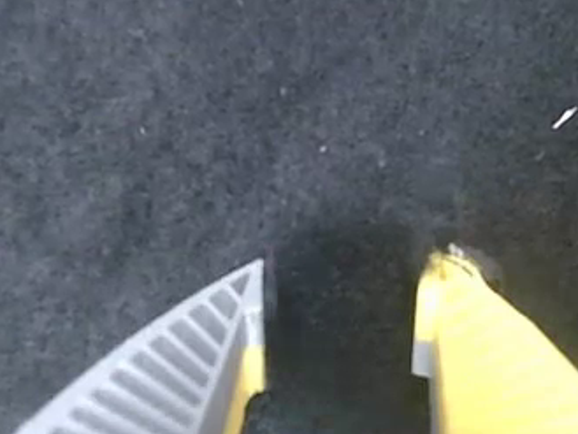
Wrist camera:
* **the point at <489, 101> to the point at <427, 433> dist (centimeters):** 6
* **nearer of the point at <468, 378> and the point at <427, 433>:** point at <468, 378>
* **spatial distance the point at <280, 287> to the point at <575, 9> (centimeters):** 6
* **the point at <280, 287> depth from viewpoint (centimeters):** 13
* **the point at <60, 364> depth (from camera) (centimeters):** 13
